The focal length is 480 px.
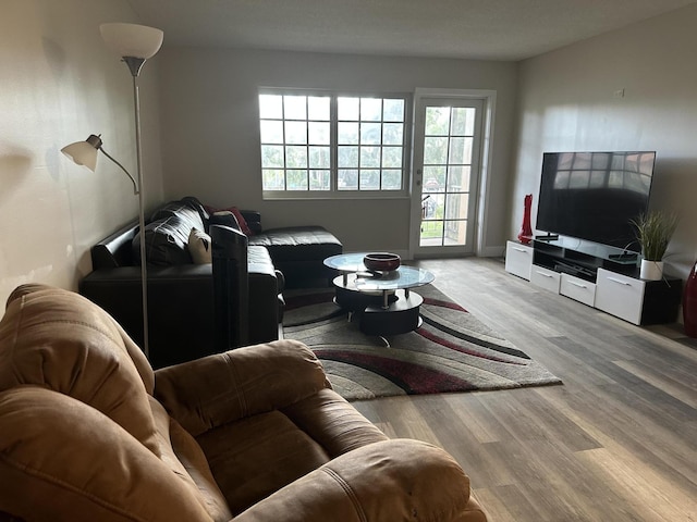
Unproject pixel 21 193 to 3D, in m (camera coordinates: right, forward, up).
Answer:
(-1.25, 1.83, 0.26)

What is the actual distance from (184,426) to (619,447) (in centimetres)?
185

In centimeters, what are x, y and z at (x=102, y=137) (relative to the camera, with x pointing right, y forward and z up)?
(-150, 292, 75)

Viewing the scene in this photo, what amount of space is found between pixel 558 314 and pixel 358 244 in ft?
8.33

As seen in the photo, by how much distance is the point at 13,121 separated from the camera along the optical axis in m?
1.78

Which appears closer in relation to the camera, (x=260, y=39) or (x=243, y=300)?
(x=243, y=300)

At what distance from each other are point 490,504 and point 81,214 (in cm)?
235

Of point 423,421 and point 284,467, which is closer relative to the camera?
point 284,467

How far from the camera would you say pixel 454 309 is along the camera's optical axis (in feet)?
12.9

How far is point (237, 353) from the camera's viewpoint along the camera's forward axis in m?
1.67

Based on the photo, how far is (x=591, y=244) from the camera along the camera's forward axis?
4637 mm

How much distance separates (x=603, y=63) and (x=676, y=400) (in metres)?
3.22

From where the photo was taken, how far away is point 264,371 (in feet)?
5.25

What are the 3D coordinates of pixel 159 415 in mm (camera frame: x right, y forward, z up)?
(-521, 1319, -428)

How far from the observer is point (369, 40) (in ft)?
15.3

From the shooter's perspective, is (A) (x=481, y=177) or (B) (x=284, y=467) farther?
(A) (x=481, y=177)

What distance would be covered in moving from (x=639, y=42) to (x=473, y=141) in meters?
2.12

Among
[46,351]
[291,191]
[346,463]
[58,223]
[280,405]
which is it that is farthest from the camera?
[291,191]

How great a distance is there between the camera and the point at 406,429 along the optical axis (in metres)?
2.26

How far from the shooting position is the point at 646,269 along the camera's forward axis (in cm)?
358

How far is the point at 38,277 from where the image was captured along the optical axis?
197 centimetres

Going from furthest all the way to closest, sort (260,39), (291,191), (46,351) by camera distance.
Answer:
(291,191)
(260,39)
(46,351)

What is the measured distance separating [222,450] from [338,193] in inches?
177
